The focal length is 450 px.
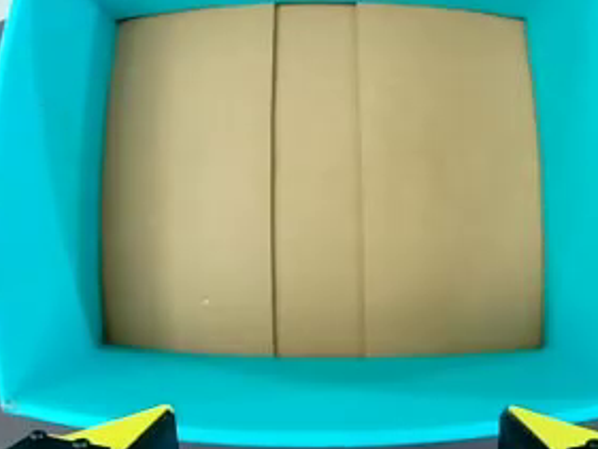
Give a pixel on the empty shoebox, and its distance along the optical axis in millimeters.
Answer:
(303, 401), 239 millimeters

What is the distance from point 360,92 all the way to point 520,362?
0.768 ft

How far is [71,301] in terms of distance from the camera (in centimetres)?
30.0

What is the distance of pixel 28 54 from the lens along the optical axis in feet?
0.80

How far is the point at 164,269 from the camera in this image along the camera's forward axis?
34.2 cm

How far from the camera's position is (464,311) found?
0.32 meters

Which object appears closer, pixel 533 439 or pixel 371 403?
pixel 533 439

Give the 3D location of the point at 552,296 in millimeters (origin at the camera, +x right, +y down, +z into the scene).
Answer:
(194, 55, 305)

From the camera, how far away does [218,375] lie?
0.28 m

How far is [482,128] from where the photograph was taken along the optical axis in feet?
1.07

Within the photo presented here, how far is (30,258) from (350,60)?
0.27 m

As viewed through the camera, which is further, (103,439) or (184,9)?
(184,9)

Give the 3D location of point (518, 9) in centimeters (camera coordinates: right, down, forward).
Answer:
(17.8, -18.3, 31.3)

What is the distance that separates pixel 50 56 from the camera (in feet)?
0.88

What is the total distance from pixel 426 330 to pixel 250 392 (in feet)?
0.48

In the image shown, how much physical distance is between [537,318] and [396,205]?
0.480 ft

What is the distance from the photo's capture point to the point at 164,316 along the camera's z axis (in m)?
0.34

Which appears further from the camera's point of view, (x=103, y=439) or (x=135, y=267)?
(x=135, y=267)
